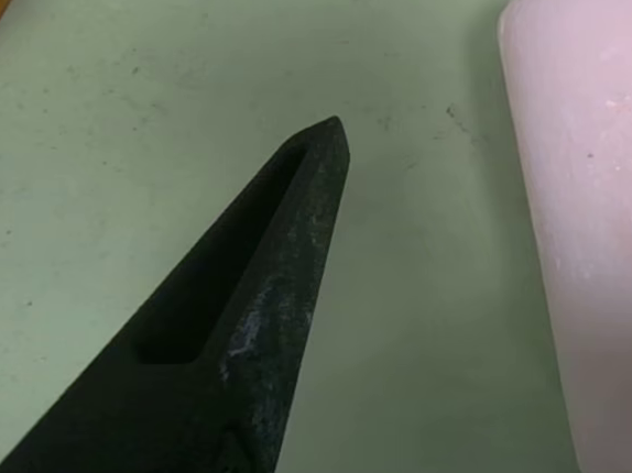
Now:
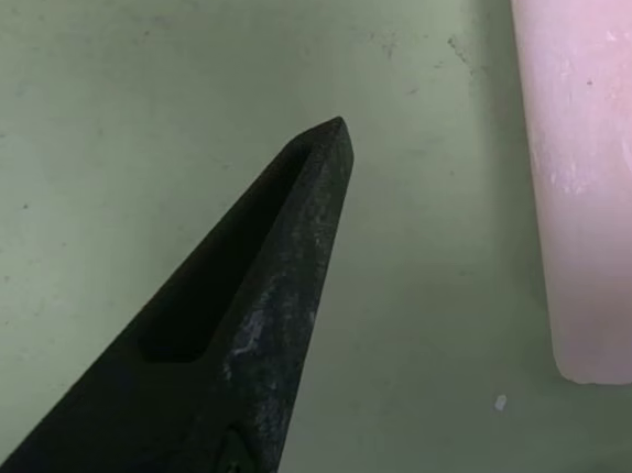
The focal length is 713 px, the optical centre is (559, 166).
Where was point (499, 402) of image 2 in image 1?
out of view
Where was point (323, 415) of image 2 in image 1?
out of view
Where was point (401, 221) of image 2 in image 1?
[404, 304]
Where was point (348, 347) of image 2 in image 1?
[353, 442]
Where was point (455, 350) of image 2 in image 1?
[465, 443]
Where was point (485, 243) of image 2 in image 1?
[493, 325]
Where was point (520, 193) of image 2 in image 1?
[529, 268]
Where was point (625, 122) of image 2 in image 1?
[628, 194]
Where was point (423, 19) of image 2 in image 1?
[420, 88]
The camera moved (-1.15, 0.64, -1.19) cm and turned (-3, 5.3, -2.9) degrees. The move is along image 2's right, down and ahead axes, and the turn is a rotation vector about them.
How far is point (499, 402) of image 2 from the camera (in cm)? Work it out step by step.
In image 1: out of view, so can't triangulate
Estimated depth ≈ 14.8 cm
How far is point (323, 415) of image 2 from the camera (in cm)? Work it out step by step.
In image 1: out of view, so can't triangulate
Estimated depth ≈ 14.7 cm
